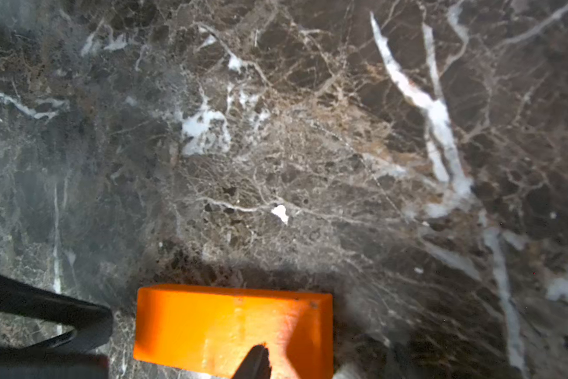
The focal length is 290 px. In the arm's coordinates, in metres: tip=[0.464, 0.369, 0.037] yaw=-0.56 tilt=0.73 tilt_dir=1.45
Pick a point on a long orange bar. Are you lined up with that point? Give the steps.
Long orange bar: at (199, 325)
Going straight down, the gripper lands at: (331, 350)
Gap right in the image ~ -0.053 m
Gap up in the image ~ 0.004 m
Image right, in the arm's axes = (cos(yaw), sin(yaw)) = (cos(-0.56), sin(-0.56)) = (0.847, -0.531)
Image up, in the arm's axes = (-sin(yaw), cos(yaw)) = (0.531, 0.847)
Move = gap right * image right + gap up * image up = -0.053 * (0.847, -0.531) + 0.004 * (0.531, 0.847) = (-0.043, 0.032) m
Goal = tip + move = (0.464, 0.369) + (-0.043, 0.032) = (0.421, 0.401) m
Length of the move = sqrt((-0.043)**2 + 0.032**2) = 0.054 m
Lined up (within 0.02 m)? 0.054 >= 0.02, so no
